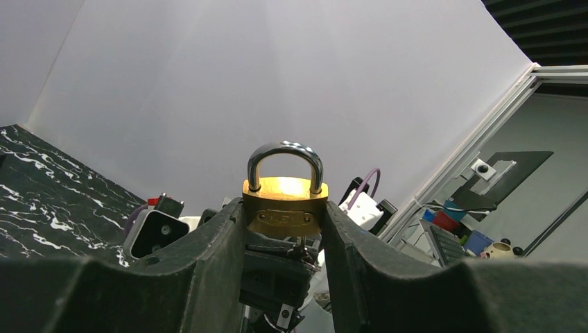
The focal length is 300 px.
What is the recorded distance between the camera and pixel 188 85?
0.78m

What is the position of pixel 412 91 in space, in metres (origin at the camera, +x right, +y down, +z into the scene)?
(0.331, -0.207, 0.799)

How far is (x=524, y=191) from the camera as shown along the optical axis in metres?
2.93

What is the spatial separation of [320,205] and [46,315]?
10.6cm

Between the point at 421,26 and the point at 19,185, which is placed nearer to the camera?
the point at 19,185

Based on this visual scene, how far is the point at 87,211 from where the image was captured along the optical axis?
26.76 inches

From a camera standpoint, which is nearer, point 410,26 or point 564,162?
point 410,26

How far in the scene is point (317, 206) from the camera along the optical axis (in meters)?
0.13

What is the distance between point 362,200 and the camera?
0.51 metres

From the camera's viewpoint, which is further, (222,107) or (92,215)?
(222,107)

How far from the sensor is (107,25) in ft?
2.42

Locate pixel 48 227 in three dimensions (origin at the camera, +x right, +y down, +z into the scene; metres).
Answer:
(-0.474, 0.115, 0.584)

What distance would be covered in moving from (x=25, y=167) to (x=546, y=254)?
11.561ft

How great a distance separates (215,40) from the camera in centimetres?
73.8

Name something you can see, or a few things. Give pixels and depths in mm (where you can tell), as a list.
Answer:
- silver shackle (285, 147)
- brass padlock (283, 200): 128 mm

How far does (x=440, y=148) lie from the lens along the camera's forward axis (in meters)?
0.86

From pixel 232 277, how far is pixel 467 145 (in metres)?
0.91

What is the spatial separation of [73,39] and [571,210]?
360.3 centimetres
